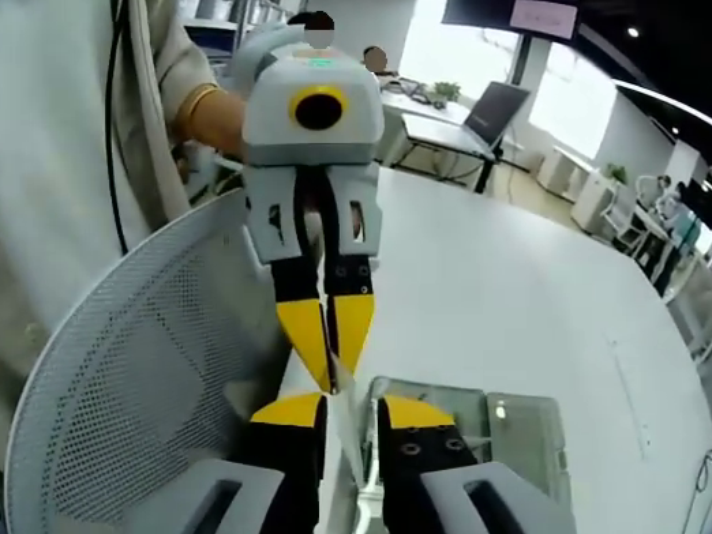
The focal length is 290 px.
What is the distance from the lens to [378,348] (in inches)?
12.55

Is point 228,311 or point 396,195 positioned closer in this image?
point 228,311

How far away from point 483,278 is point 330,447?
14.24 inches

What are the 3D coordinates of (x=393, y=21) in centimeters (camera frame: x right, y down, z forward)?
(58.6, -376.7, 319.4)

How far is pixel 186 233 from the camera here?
204 millimetres

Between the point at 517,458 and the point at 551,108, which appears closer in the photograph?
the point at 517,458

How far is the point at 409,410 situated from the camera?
8.9cm

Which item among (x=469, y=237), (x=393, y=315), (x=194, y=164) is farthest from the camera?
(x=194, y=164)

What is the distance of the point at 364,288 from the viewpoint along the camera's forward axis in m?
0.145

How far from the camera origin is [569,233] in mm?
728

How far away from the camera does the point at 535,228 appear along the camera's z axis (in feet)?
2.211

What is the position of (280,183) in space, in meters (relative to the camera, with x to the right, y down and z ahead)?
(-0.042, -0.047, 0.153)

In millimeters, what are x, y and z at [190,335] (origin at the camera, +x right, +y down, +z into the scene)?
(-138, 58, 208)

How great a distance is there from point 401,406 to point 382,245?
38.7cm

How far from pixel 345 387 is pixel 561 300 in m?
0.516

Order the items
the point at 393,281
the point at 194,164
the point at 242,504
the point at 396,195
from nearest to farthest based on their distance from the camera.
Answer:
the point at 242,504, the point at 393,281, the point at 396,195, the point at 194,164

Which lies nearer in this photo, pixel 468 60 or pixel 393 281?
pixel 393 281

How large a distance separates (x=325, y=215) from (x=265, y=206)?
0.119 ft

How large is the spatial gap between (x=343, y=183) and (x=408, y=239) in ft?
1.153

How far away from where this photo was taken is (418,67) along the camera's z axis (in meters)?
3.601

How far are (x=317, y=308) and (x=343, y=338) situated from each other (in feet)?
0.063

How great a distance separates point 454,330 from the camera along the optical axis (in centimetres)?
35.8

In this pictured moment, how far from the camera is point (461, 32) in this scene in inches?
121.40
